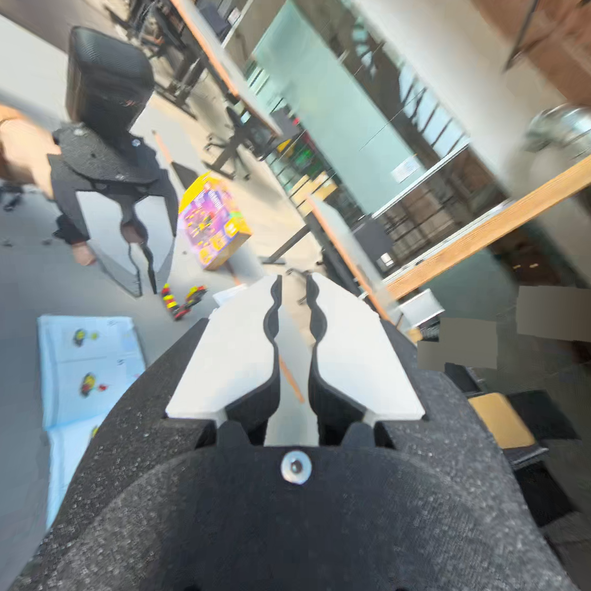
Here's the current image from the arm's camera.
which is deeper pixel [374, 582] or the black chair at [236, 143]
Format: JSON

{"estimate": "black chair at [236, 143]"}

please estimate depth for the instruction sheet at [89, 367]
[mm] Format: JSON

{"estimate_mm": 309}

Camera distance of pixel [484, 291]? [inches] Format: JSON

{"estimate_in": 130.9}

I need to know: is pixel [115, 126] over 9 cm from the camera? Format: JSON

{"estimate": true}

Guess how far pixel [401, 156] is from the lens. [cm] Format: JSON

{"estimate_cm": 357.3}

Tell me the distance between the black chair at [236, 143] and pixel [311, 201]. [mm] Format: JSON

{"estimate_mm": 1311}

